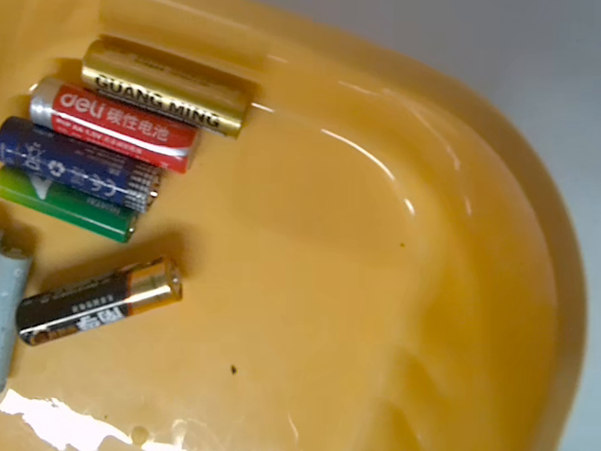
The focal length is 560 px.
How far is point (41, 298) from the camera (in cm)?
17.0
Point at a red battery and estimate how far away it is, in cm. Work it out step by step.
Position in the image: (69, 107)
Edge pixels: (31, 95), (191, 153)
Span in pixels = sqrt((191 - 31)**2 + (153 - 95)**2) = 170 px
Actual span ~ 4.7 cm
Distance from the camera = focal length * actual span / span in pixels = 560 * 4.7 / 170 = 15.5 cm
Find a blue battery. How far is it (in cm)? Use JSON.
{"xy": [75, 163], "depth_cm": 15.7}
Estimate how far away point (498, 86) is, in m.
0.162
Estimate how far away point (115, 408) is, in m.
0.179
